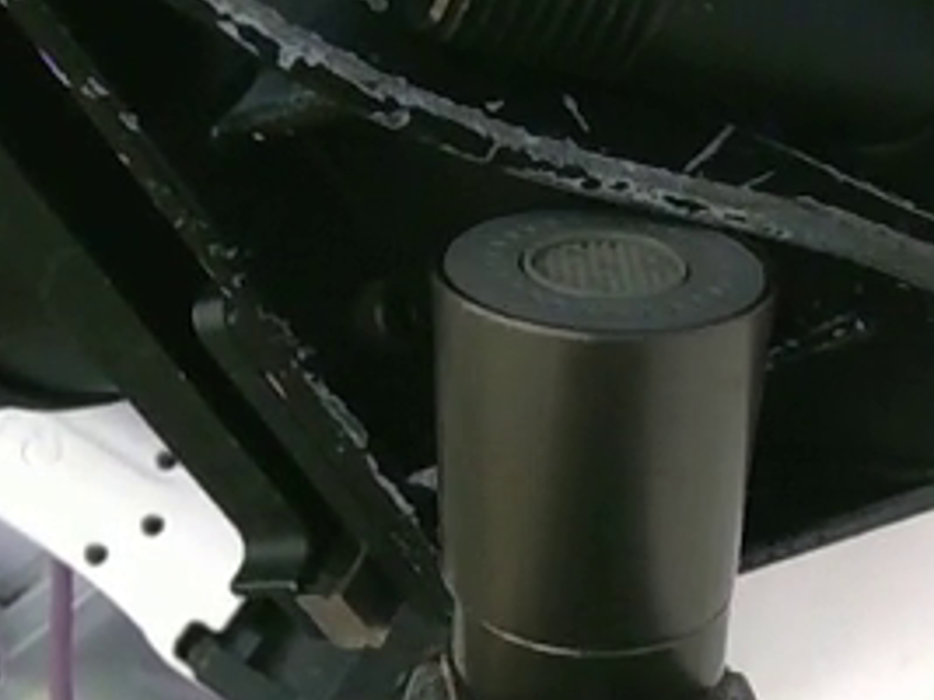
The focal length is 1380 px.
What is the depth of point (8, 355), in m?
0.162
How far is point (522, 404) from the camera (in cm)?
10.5
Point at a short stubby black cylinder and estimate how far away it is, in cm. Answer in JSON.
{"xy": [599, 337], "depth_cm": 10.0}
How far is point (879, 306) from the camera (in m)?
0.122
